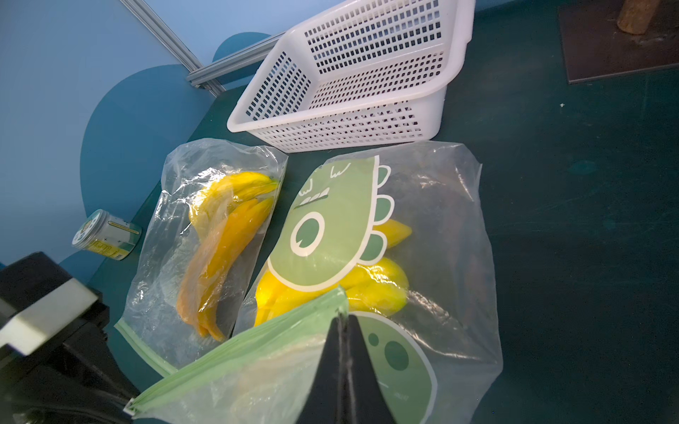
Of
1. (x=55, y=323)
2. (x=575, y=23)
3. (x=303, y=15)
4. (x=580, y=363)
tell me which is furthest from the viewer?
(x=303, y=15)

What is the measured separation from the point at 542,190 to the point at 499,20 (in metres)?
0.301

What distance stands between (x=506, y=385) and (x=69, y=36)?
0.987 metres

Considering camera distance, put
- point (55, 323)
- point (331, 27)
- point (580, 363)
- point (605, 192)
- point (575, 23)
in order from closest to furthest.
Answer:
point (55, 323) → point (580, 363) → point (605, 192) → point (575, 23) → point (331, 27)

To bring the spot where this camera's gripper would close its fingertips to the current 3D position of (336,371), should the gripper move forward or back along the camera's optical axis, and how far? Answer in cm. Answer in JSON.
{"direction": "back", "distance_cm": 2.7}

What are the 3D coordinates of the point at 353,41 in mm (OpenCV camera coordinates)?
(29, -280, 447)

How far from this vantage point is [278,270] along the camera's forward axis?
0.785ft

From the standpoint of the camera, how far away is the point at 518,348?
7.24 inches

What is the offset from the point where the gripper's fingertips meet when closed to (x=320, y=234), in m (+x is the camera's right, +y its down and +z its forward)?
(-0.018, -0.021, 0.141)

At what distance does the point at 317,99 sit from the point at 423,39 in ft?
0.726

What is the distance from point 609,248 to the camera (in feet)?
0.620

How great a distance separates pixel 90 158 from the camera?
59.9 cm

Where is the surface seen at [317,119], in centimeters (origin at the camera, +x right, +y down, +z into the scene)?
(-2.8, -10.3, 32.1)

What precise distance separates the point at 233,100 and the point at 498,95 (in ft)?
2.307

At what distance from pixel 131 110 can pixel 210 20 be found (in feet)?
1.048

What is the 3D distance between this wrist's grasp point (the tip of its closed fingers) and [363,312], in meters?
0.100

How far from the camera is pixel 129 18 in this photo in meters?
0.648

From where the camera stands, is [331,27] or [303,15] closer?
[331,27]

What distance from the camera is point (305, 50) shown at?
488 mm

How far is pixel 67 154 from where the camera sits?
1.863 ft

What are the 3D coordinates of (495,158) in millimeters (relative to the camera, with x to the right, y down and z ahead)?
(176, -46, 267)

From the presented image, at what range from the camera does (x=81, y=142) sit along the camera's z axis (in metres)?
0.586

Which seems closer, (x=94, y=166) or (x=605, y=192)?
(x=605, y=192)

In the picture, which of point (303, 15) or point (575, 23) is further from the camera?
point (303, 15)

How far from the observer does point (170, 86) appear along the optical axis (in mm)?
734

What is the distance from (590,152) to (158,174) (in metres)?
0.917

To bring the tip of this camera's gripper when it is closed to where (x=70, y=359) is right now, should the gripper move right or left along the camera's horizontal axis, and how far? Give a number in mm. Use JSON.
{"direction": "left", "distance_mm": 203}
